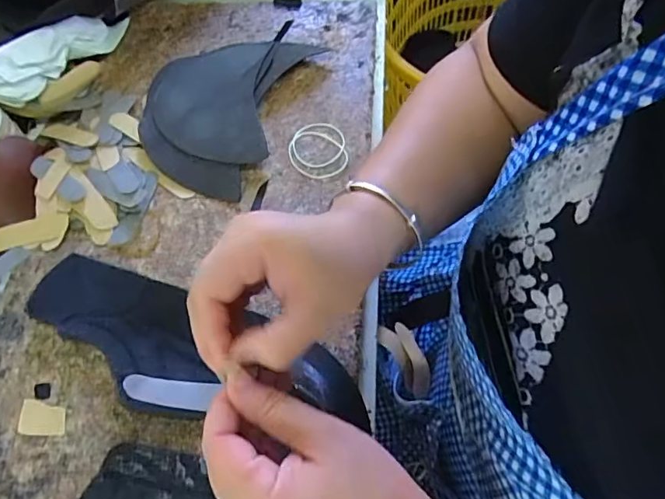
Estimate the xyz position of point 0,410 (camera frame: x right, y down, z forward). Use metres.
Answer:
(-0.243, 0.118, 0.342)

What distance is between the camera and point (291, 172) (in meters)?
0.443

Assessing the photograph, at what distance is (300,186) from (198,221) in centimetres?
9.4

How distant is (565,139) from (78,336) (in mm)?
336

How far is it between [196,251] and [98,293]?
0.084 m

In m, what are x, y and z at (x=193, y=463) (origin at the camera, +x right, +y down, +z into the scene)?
(-0.091, 0.138, 0.319)

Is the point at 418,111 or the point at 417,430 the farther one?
the point at 417,430

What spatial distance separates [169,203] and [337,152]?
0.158 meters

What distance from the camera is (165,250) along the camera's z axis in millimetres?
405

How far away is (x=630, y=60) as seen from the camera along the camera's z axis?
0.683 feet

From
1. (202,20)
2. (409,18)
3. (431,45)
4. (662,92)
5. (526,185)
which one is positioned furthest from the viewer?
(431,45)

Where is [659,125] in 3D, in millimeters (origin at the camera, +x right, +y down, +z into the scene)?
(120, -47, 201)

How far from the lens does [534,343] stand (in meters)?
0.237

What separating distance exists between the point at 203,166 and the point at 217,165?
0.040 feet

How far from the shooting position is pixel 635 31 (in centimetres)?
20.4

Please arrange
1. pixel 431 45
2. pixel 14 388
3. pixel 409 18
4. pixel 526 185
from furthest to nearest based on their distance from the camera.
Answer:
pixel 431 45, pixel 409 18, pixel 14 388, pixel 526 185

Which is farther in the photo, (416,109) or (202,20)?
(202,20)

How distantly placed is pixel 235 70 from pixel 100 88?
14.8 centimetres

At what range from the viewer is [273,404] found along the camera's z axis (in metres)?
0.235

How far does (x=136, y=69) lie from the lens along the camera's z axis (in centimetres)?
51.0

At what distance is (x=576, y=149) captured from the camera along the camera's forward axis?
0.231 metres

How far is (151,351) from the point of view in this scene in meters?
0.352
